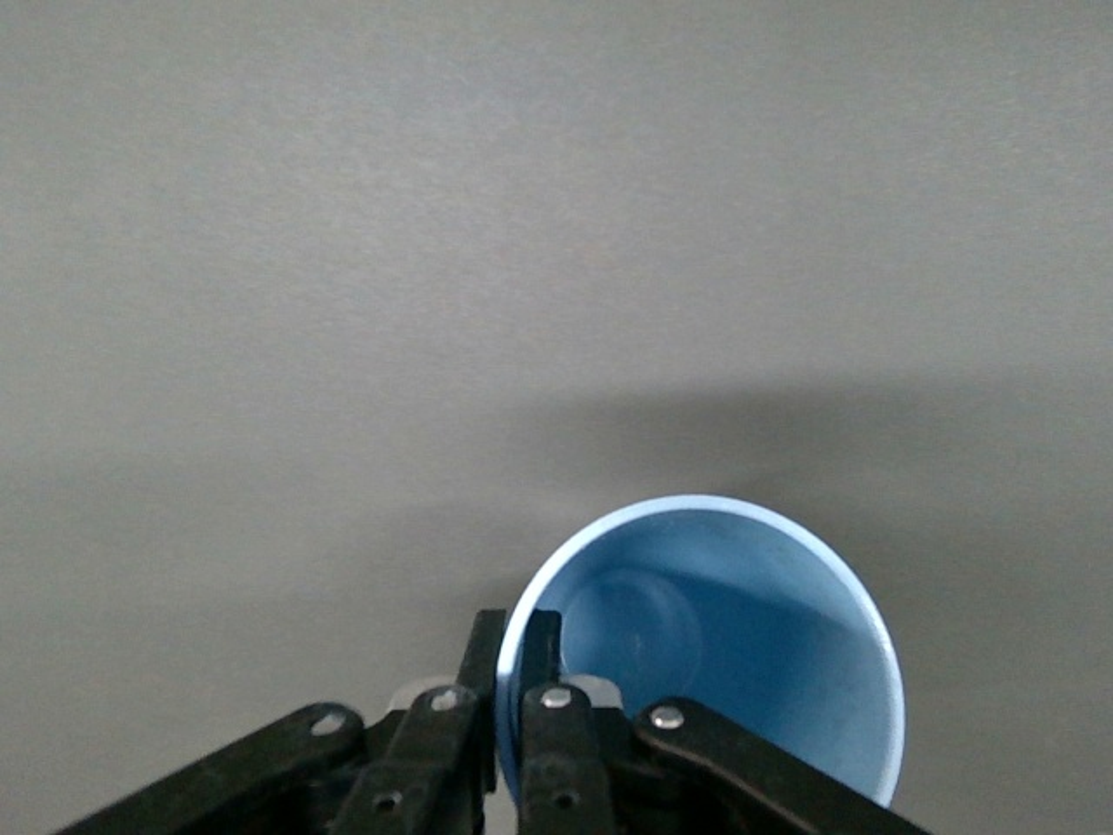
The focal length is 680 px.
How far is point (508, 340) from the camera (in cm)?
22.2
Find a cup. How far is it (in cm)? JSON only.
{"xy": [705, 599], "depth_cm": 19.8}
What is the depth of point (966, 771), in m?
0.240
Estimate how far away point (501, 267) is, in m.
0.218
